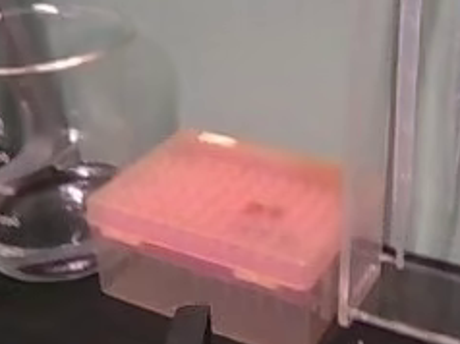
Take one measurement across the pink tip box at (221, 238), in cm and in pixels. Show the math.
True span: about 11.9 cm
Opposite edges: (87, 203), (336, 268)
Apparent span = sqrt((336 - 87)^2 + (268 - 203)^2) = 257 px
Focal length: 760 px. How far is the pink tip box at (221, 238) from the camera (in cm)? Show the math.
Depth = focal length * true span / apparent span = 760 * 11.9 / 257 = 35.2 cm
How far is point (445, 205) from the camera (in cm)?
38.4
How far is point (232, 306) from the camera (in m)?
0.34
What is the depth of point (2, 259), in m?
0.37
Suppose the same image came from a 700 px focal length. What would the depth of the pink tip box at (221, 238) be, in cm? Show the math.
Depth = focal length * true span / apparent span = 700 * 11.9 / 257 = 32.4 cm
